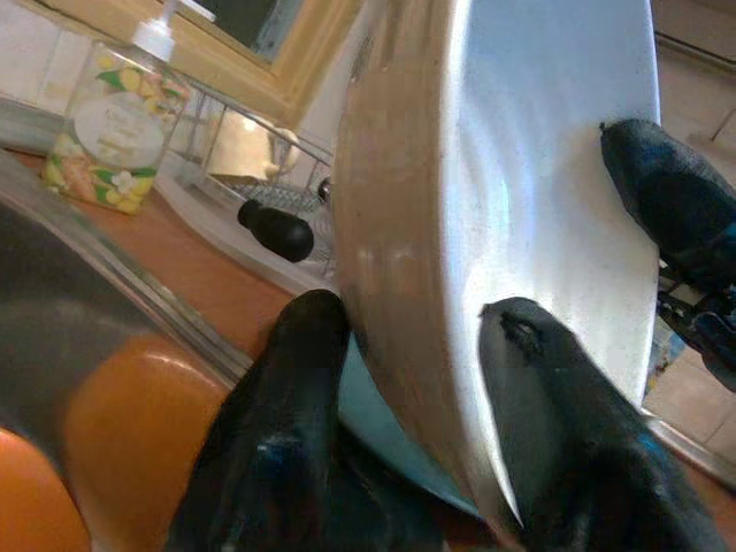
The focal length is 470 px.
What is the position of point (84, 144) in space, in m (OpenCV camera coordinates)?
(-0.225, -0.105, 0.361)

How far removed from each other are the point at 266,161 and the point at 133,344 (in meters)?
0.31

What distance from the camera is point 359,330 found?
91mm

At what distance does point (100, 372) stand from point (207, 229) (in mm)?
178

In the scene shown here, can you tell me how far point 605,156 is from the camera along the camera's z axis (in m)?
0.18

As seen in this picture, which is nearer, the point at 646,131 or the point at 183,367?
the point at 646,131

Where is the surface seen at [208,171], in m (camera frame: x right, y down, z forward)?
(-0.185, -0.120, 0.527)

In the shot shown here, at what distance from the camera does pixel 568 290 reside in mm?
191

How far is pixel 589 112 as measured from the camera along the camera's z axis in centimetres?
18.1

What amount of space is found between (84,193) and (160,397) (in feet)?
0.66

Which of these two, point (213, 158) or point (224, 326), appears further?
point (213, 158)

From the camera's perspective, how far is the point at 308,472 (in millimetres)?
62

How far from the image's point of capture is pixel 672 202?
0.17 metres

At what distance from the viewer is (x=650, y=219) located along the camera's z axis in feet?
0.58

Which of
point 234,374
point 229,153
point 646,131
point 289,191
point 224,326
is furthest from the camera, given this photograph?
point 289,191

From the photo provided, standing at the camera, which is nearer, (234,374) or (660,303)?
(660,303)

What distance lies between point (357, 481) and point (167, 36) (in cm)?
36.3

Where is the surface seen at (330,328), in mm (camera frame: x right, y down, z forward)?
(-7, 9, 79)

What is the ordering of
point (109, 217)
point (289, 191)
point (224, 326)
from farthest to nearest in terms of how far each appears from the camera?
point (289, 191), point (109, 217), point (224, 326)

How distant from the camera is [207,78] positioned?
1.907 ft

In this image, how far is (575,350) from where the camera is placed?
0.238 feet

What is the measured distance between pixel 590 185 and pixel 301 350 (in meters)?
0.16

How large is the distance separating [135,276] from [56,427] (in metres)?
0.11
